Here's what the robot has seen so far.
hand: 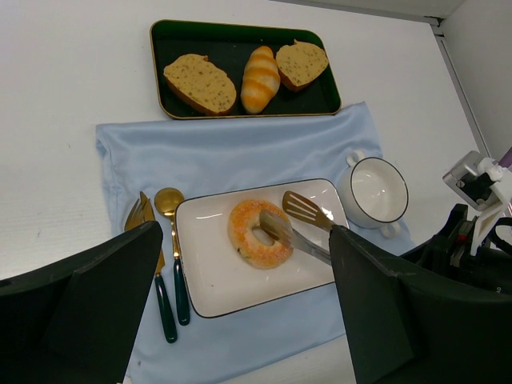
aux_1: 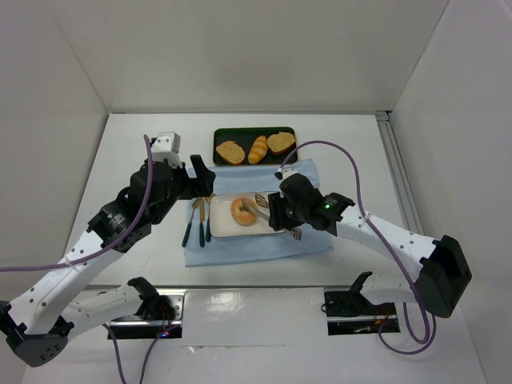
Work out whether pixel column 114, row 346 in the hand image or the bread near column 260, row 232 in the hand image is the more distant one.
the bread near column 260, row 232 in the hand image
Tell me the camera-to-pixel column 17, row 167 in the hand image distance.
approx. 39.1 cm
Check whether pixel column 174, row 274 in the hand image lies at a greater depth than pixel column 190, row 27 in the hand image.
no
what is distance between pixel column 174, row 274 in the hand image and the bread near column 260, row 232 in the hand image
approx. 12.3 cm
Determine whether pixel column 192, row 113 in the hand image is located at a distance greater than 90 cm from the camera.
no
